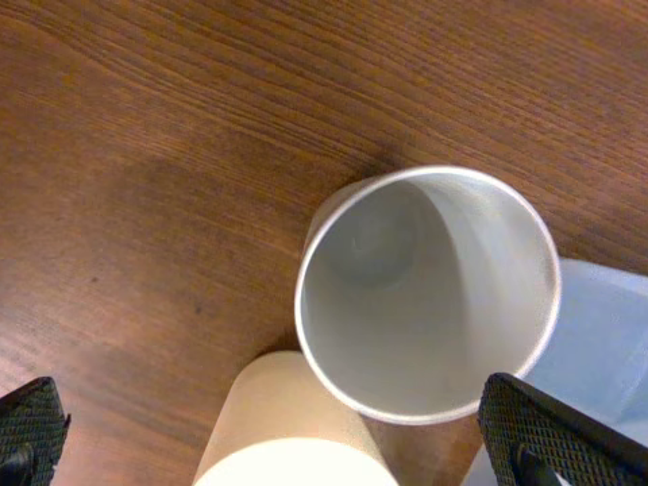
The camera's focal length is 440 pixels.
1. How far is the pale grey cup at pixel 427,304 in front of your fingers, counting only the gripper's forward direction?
Around 85 millimetres
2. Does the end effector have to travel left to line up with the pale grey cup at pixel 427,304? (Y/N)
N
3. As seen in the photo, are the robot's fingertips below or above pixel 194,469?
Above
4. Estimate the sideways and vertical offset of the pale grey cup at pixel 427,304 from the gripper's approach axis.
Right by 64 millimetres, down by 32 millimetres
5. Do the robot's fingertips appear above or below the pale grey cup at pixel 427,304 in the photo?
Below
